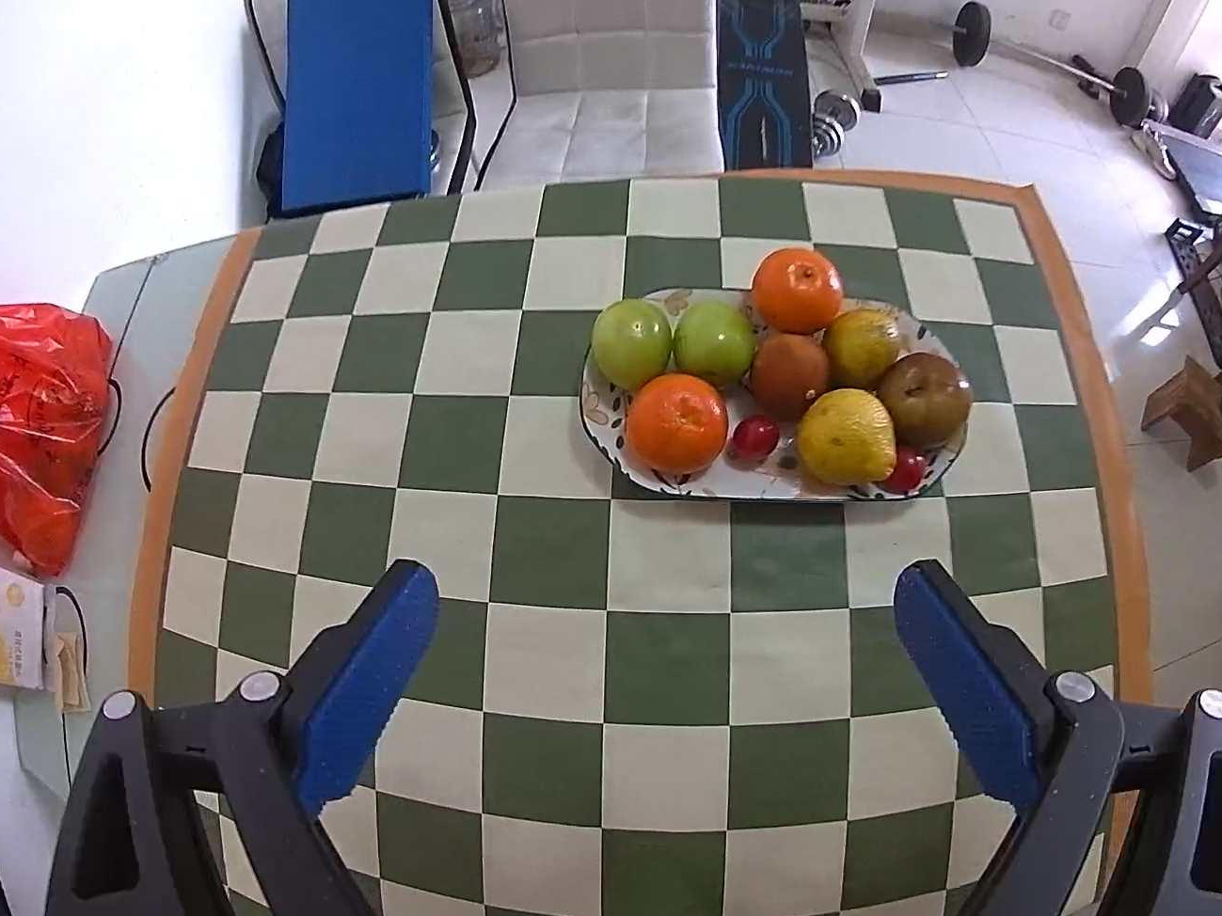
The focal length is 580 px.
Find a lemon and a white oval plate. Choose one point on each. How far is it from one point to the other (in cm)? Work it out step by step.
Lemon: pixel (844, 435), depth ≈ 32.9 cm
White oval plate: pixel (603, 402), depth ≈ 38.8 cm
Offset in the image plane ≈ 14.9 cm
Depth offset = 38.8 − 32.9 = 5.9 cm
Distance = √(offset in the image plane² + depth offset²) = √(14.9² + 5.9²) = 16.0 cm
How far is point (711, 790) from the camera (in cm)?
30.0
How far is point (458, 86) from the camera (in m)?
0.95
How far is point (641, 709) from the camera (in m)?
0.32
